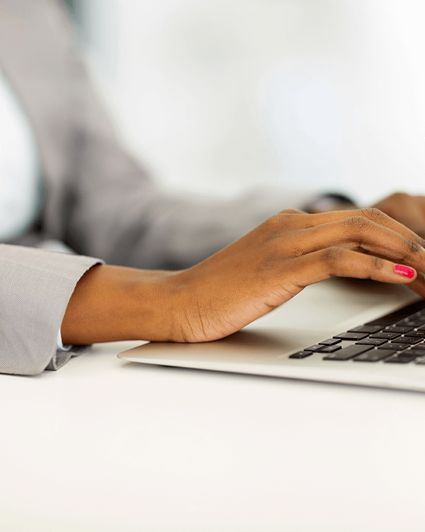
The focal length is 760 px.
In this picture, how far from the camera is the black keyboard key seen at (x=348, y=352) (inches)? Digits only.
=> 19.2
